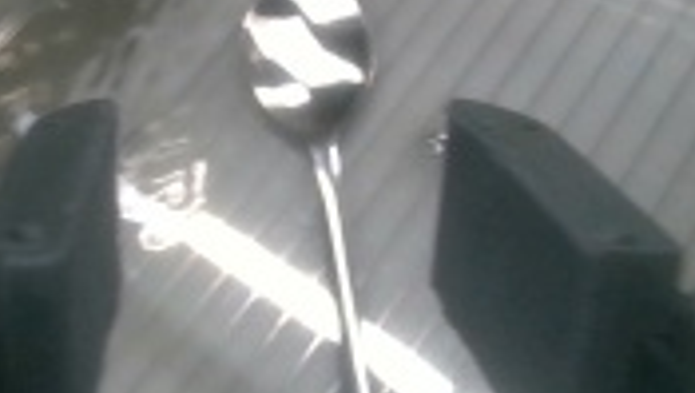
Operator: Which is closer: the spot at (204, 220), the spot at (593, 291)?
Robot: the spot at (593, 291)
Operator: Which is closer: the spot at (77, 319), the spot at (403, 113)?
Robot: the spot at (77, 319)
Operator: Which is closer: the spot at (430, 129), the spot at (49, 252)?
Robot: the spot at (49, 252)
